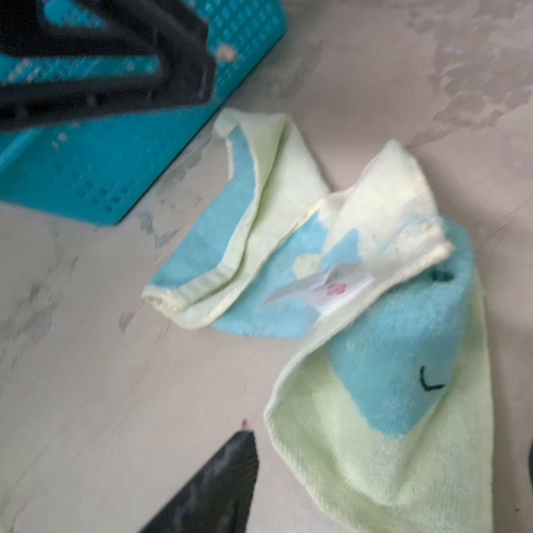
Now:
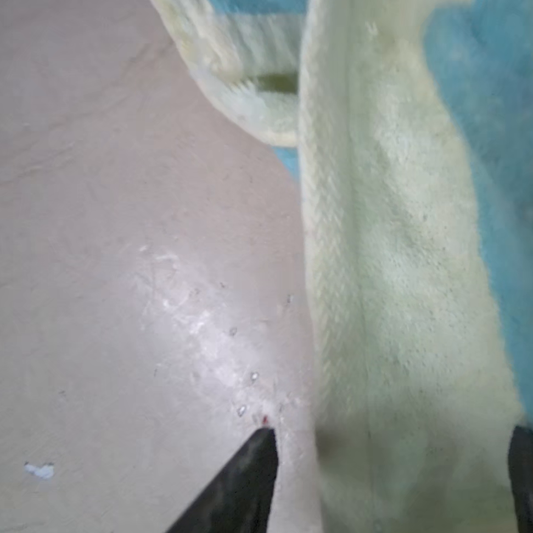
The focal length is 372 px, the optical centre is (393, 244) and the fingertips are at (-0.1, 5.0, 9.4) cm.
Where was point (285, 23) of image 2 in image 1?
[200, 278]
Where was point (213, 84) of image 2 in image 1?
[177, 316]
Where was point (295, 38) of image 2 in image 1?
[204, 280]
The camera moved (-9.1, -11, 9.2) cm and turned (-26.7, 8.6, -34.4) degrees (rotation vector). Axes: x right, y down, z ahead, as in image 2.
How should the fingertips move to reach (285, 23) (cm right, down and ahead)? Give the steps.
In image 1: (200, 278)
Lens distortion: small
Without the rotation = (200, 278) rotated by (26.7, -8.6, 34.4) degrees = (165, -71)
Shift in x = 165 - 285 = -120 px
Pixels from centre = 165 - 393 = -228 px
Depth = (focal length · move right - pixels from centre · move ahead) / shift = (372 · (-9.1) - (-228) · 9.2) / (-120) = (-3385.2 - (-2097.6)) / (-120) = -1287.6 / (-120) = 10.7 cm
Right of the camera ≈ -3.2 cm
Down from the camera ≈ -5.9 cm
Offset = (right, down, depth) - fingertips = (-3.2, -5.9, 10.7) - (-0.1, 5.0, 9.4) = (-3.1, -10.9, 1.3) cm
Between the fingers? no
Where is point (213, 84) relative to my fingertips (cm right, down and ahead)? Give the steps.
In image 1: (177, 316)
Lens distortion: small, but non-square pixels can throw off triangulation
Depth by eye ≈ 10.8 cm
Right of the camera ≈ -5.2 cm
Down from the camera ≈ -4.4 cm
Offset = (right, down, depth) - fingertips = (-5.2, -4.4, 10.8) - (-0.1, 5.0, 9.4) = (-5.1, -9.4, 1.4) cm
Between the fingers? no
